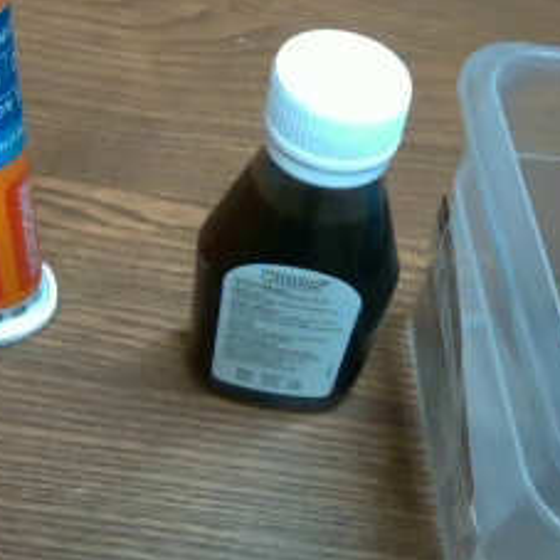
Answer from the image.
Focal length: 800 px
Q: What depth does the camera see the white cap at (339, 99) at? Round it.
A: Approx. 16 cm.
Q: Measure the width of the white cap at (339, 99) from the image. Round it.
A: Approx. 3 cm.
